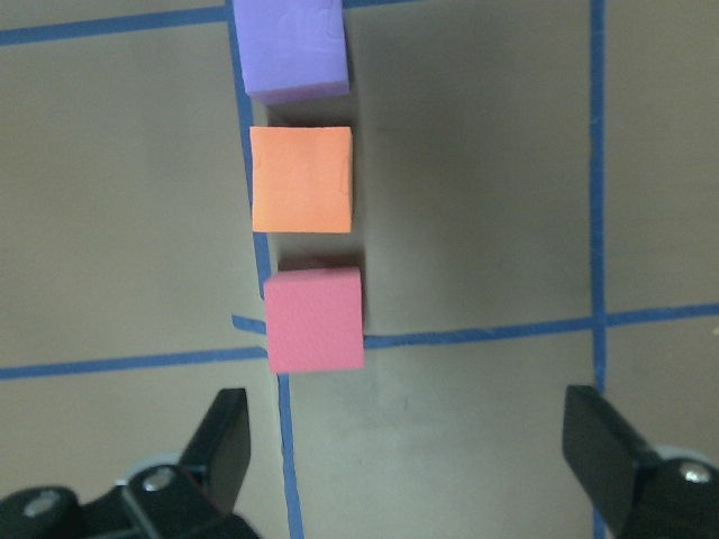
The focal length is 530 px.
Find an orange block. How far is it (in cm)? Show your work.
Position in the image: (300, 163)
Edge pixels: (301, 128), (301, 231)
Span in the image = 231 - 128 = 103 px
True span ≈ 6.0 cm
Depth = focal length × true span / span in the image = 530 × 6.0 / 103 = 30.9 cm
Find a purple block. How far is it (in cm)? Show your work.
Position in the image: (293, 47)
Edge pixels: (241, 53), (344, 42)
Span in the image = √((344 - 241)² + (53 - 42)²) = 104 px
True span ≈ 5.8 cm
Depth = focal length × true span / span in the image = 530 × 5.8 / 104 = 29.6 cm
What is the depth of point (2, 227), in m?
0.372
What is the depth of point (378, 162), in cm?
36.5
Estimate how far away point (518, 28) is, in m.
0.350
